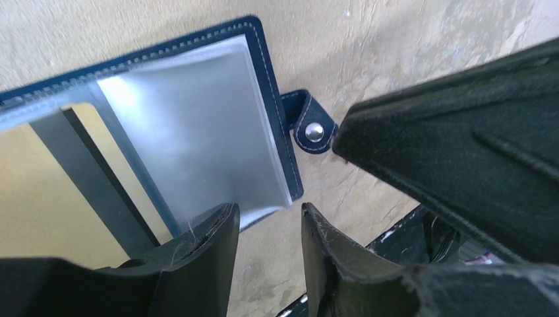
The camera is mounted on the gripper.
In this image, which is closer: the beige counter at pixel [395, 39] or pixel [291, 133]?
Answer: pixel [291, 133]
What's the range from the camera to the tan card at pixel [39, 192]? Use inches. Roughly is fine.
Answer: 4
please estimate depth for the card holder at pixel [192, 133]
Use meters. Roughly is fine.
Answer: 0.13
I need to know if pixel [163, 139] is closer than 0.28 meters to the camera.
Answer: Yes.
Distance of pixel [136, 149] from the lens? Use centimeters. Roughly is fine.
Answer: 12
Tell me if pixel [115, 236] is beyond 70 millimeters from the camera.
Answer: Yes.
